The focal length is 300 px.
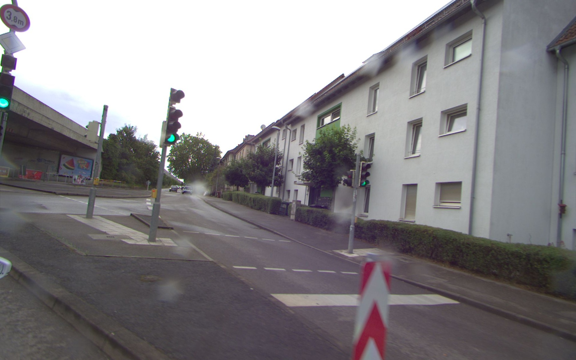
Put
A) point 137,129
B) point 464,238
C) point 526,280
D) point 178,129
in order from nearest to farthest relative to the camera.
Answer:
point 178,129, point 526,280, point 464,238, point 137,129

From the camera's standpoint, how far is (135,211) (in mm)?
12697

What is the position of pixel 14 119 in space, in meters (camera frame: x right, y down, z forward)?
(-22.63, -5.46, 24.38)

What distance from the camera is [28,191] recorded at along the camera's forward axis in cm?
1430

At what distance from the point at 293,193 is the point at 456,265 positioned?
17335 millimetres

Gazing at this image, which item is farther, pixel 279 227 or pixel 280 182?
pixel 280 182

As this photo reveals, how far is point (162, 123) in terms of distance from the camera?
707 cm

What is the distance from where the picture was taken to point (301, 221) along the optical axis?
17135 mm

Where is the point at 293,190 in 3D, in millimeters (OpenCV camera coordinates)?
(360, 173, 25986)

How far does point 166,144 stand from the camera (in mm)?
6823

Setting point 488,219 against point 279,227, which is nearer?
point 488,219

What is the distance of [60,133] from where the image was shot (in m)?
28.7

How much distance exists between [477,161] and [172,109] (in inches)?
379

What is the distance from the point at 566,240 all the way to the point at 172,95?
13006 millimetres

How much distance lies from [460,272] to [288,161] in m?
20.5

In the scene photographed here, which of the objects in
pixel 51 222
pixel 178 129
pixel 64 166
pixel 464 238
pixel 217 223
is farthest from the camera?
pixel 64 166

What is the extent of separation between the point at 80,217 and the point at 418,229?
10.9 m

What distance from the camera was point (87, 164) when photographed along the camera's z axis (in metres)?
40.1

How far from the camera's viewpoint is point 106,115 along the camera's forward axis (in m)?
8.97

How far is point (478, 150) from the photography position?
10078 millimetres

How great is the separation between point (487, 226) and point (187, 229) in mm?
9779

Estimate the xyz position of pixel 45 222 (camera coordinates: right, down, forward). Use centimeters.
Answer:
(-603, 81, 733)

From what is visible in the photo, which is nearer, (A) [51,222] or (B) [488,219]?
(A) [51,222]
